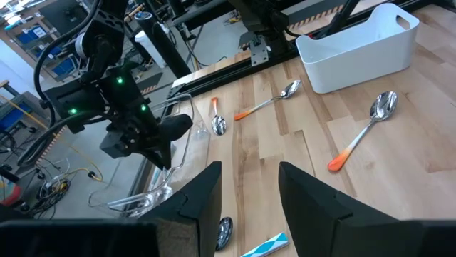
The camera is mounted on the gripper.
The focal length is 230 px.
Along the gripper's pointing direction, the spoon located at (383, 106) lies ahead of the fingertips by 26.6 cm.
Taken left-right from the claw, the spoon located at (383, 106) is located 23.7 cm to the right.
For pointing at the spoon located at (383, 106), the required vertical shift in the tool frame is down.
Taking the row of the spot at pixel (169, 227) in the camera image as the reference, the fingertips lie above it.
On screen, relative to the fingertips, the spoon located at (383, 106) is higher.
